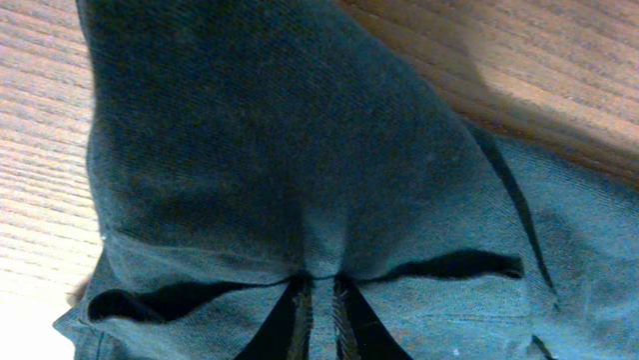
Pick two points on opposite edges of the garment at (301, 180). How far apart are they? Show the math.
Real size ≈ 14.1 cm
Edge pixels: (90, 180), (612, 180)
Apparent size = 612 - 90 = 522 px
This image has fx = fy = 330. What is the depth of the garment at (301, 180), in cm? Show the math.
Depth = focal length · real size / apparent size = 330 · 14.1 / 522 = 8.9 cm
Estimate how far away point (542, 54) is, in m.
0.08
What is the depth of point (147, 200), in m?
0.08
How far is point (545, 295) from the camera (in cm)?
10.5
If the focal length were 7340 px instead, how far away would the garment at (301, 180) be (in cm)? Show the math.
Depth = focal length · real size / apparent size = 7340 · 14.1 / 522 = 198.3 cm
